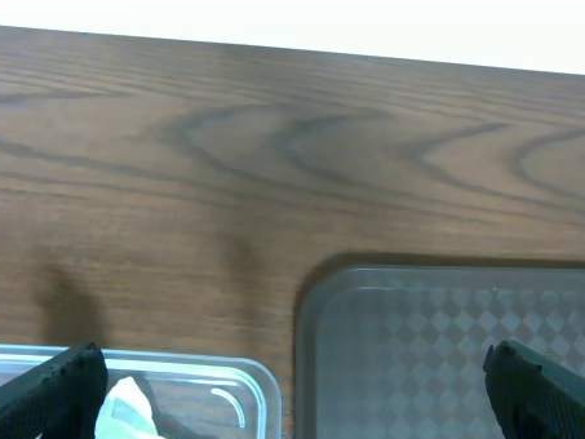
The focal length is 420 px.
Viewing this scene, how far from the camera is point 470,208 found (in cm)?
33.8

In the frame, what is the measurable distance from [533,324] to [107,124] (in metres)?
0.365

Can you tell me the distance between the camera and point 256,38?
379 millimetres

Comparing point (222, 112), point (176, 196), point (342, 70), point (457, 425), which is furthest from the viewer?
point (342, 70)

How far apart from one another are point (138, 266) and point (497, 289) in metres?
0.265

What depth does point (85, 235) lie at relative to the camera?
0.308m

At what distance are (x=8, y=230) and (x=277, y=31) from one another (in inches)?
10.60

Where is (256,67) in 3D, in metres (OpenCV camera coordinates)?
(-0.032, -0.136, 0.375)

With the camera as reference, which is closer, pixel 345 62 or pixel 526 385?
pixel 526 385

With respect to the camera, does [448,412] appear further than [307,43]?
No

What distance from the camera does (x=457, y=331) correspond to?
29.9 cm

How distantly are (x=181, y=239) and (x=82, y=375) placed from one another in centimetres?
23.0

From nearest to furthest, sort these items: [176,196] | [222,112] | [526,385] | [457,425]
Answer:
1. [526,385]
2. [457,425]
3. [176,196]
4. [222,112]

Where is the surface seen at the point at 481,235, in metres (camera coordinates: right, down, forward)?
(0.150, 0.013, 0.329)

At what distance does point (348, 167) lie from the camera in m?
0.344

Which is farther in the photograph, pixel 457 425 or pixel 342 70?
pixel 342 70

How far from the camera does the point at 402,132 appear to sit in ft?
1.179

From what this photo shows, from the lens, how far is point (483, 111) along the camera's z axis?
1.228ft

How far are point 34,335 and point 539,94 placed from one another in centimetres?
46.0

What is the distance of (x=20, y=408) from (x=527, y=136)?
406 mm

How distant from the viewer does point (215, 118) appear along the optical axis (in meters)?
0.352

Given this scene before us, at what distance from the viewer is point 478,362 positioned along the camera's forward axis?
0.292m

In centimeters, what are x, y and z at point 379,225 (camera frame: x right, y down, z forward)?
(6.8, 0.4, 32.7)
